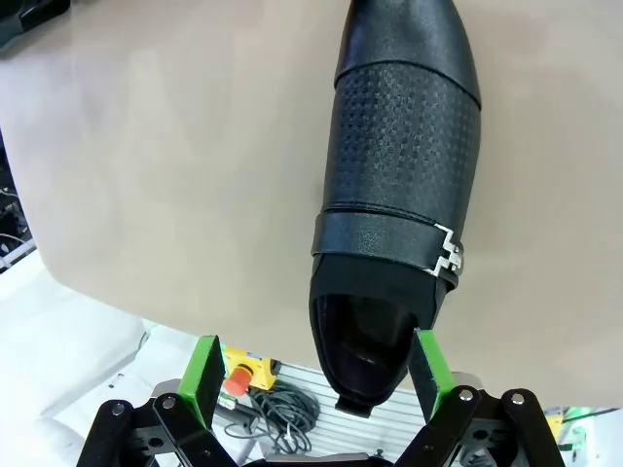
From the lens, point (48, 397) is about 120.0 centimetres away.
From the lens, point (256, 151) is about 25.7 centimetres away.
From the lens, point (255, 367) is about 53.8 centimetres away.
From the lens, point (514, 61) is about 16.7 centimetres away.
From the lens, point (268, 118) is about 24.1 centimetres away.
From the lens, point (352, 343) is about 20.3 centimetres away.
